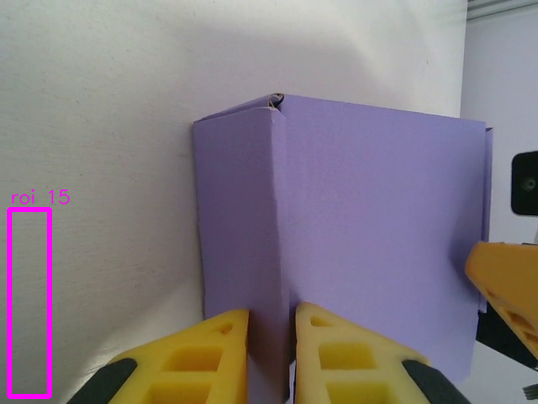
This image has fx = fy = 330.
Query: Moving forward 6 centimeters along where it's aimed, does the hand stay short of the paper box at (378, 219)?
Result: No.
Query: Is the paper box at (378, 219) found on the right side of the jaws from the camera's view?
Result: Yes.
